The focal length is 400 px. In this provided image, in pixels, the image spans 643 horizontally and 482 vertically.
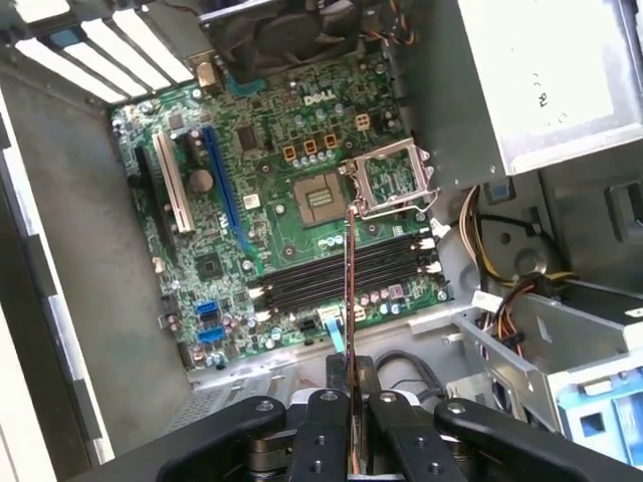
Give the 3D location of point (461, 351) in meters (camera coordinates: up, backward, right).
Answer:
(-0.098, -0.365, 0.128)

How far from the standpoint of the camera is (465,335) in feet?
1.118

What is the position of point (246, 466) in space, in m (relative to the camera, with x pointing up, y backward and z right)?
(-0.056, -0.101, -0.019)

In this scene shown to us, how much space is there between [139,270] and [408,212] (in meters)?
0.234

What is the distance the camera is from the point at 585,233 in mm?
308

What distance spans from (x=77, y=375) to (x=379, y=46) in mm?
324

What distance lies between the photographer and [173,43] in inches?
10.93

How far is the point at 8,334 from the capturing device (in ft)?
0.631

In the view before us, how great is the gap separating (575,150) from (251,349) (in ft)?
0.936

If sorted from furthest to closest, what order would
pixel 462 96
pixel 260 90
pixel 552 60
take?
1. pixel 260 90
2. pixel 462 96
3. pixel 552 60

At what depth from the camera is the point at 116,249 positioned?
1.009 ft

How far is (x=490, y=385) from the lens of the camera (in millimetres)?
310

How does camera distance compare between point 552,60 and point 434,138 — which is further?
point 434,138

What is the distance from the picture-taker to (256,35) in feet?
0.762

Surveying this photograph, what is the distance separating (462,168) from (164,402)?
0.284 metres

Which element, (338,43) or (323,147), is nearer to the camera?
(338,43)

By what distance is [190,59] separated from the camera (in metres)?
0.308

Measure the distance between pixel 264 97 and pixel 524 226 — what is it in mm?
257

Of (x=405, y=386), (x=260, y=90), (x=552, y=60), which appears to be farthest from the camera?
(x=405, y=386)

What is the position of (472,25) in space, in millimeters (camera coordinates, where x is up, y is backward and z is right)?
(112, -199, 76)

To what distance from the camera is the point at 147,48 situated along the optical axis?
274 mm

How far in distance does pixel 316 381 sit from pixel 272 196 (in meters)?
0.174

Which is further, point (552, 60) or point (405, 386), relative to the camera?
point (405, 386)
